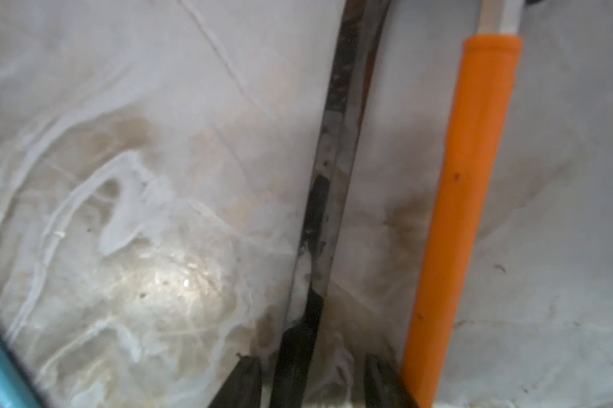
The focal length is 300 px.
<question>fingertips to the black hex key at pixel (337, 119), forward component along the gripper's axis only? No need to be exact. Tell me briefly.</question>
<answer>Approximately 2 centimetres.</answer>
<question>The black hex key at pixel (337, 119) relative to the end effector axis, up/down, as seen from the wrist camera? No need to be exact. Tell me briefly.</question>
<answer>Should be 7 centimetres up.</answer>
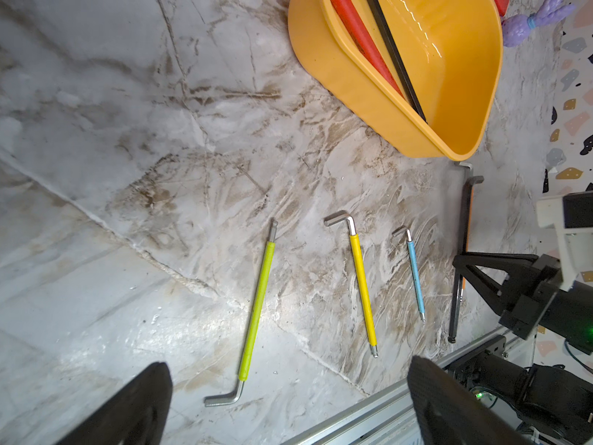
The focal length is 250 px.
<question>fingertips to the yellow-orange storage box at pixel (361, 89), forward component along the gripper's axis only? No need to be exact. Tell me briefly.</question>
<answer>Approximately 17 centimetres.</answer>
<question>The yellow-orange storage box relative to the end effector axis, up/down, as seen from the wrist camera? No need to be exact. Tell me briefly.</question>
<answer>Should be 9 centimetres up.</answer>
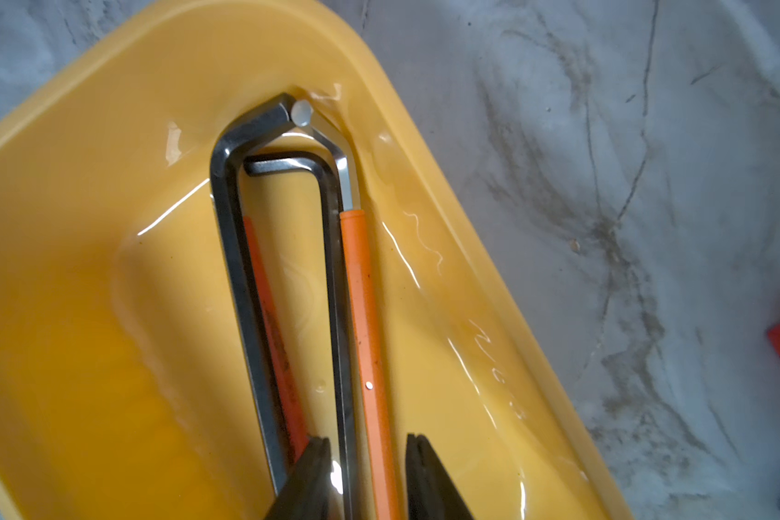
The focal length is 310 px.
<question>fingertips to the thinner black key at pixel (334, 269), forward component along the gripper's axis only? No need to be exact. Tell me briefly.</question>
<answer>Approximately 6 centimetres.</answer>
<question>The thinner black key at pixel (334, 269) relative to the end effector axis, up/down, as seen from the wrist camera? No need to be exact. Tell me briefly.</question>
<answer>Should be 3 centimetres up.</answer>
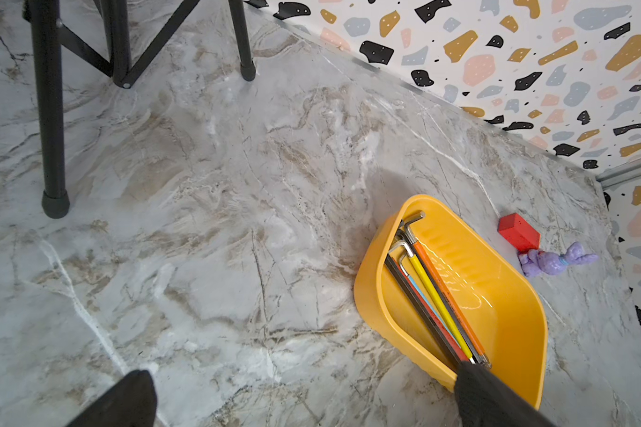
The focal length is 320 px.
<question>fingertips to the yellow-orange storage box at pixel (367, 300), forward component along the gripper's axis only? No need to be exact. Tell me briefly.</question>
<answer>Approximately 19 centimetres.</answer>
